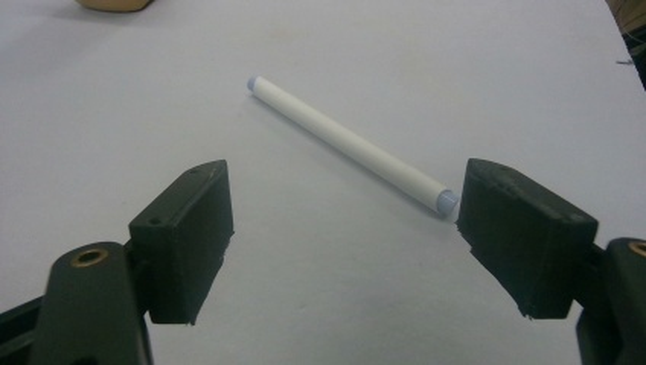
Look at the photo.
viewer distance to the white marker seen at column 346, row 142: 18.0 centimeters
the surface at column 79, row 34 ↔ the white marker seen at column 346, row 142 distance: 26.5 centimeters
estimated 3D distance, the surface at column 567, row 53 to the surface at column 342, row 53: 15.7 centimeters
measured depth of the surface at column 342, row 53: 24.4 centimeters
Euclidean the surface at column 218, row 311–the surface at column 275, row 311: 2.4 centimeters
distance camera to the surface at column 218, row 311: 13.8 centimeters
farther from lens, the surface at column 278, row 219 or the surface at column 275, row 311: the surface at column 278, row 219
the surface at column 402, row 339 z-depth: 12.8 centimeters
